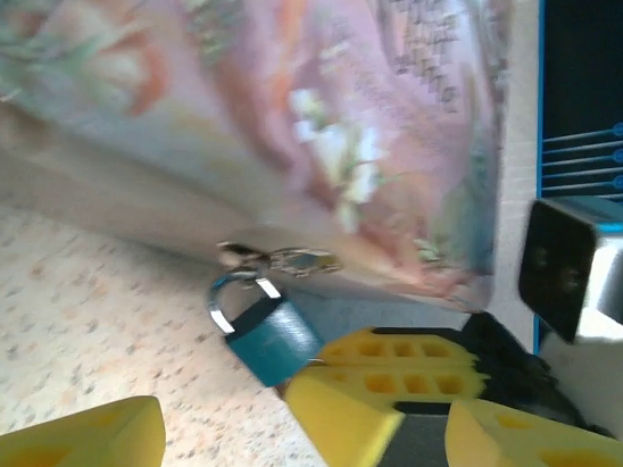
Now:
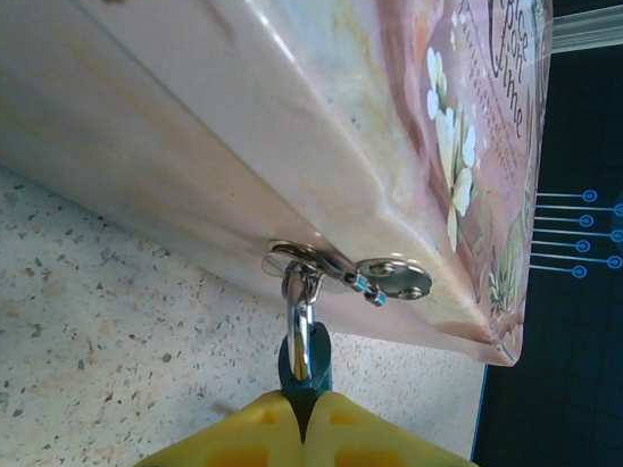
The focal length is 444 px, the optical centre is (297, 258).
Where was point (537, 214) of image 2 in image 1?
[567, 157]
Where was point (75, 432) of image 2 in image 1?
hidden
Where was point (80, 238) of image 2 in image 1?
[112, 249]
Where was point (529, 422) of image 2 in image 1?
hidden
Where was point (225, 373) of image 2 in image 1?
hidden
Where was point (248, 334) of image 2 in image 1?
hidden
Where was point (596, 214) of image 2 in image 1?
out of view
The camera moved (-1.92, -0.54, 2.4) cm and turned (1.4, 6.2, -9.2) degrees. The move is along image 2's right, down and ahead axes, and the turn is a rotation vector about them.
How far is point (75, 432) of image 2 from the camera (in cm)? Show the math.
In image 1: hidden, so can't triangulate
Estimated depth ≈ 12.8 cm
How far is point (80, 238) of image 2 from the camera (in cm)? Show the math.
In image 1: (112, 249)
Lens distortion: small
Corrected for the turn = (112, 249) rotated by (-1.4, -6.2, 9.2) degrees = (56, 225)
Parallax in x = 56 - 80 = -24 px
Pixels from centre = 56 - 297 = -241 px
Depth = (focal length * move right - pixels from centre * move ahead) / parallax = (444 * (-1.92) - (-241) * 2.4) / (-24) = (-852.48 - (-578.4)) / (-24) = -274.08 / (-24) = 11.4 cm
